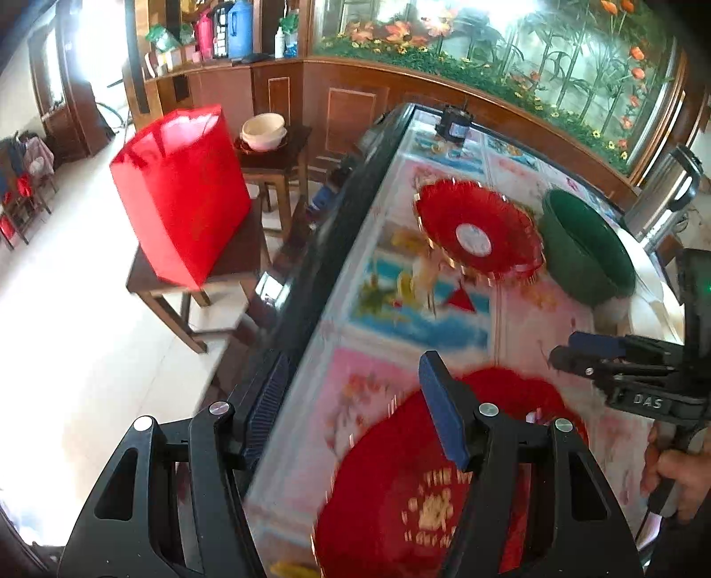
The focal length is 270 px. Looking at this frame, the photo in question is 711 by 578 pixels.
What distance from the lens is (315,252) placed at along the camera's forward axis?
0.237 m

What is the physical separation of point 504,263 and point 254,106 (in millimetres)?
1276

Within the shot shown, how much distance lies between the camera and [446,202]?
28.8cm

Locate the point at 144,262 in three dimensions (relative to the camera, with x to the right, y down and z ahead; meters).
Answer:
(-0.498, -0.067, 0.519)

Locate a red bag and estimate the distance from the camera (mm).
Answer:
(181, 191), 341 mm

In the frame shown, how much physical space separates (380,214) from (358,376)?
17.0cm

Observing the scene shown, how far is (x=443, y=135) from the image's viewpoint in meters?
0.420

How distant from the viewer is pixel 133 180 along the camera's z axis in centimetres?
28.4

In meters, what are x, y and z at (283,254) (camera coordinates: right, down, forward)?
(-0.062, -0.032, 0.241)

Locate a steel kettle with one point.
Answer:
(666, 191)

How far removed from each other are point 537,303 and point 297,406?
250mm

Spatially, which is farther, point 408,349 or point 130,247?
point 130,247

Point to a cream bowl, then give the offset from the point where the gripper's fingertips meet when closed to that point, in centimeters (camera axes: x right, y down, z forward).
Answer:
(264, 131), offset (-29.1, -56.2, 63.5)

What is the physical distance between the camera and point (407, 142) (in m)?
0.388

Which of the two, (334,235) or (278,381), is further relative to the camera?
(334,235)

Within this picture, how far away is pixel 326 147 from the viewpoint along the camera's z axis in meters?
1.283

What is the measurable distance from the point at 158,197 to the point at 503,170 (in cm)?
55.6

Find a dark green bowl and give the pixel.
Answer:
[586,249]

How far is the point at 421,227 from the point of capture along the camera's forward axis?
24.2cm

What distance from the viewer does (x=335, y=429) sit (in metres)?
0.165

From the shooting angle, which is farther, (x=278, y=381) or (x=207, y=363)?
(x=207, y=363)
